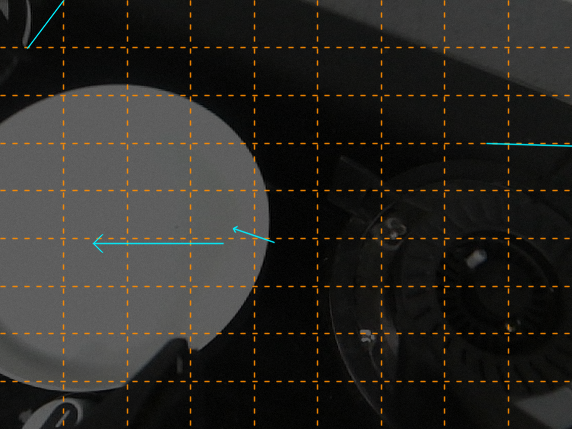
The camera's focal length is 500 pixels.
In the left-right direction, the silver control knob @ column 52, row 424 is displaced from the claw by 10.8 cm left.
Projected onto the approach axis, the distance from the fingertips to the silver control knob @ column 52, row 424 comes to 8.3 cm.
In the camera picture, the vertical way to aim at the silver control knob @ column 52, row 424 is down.
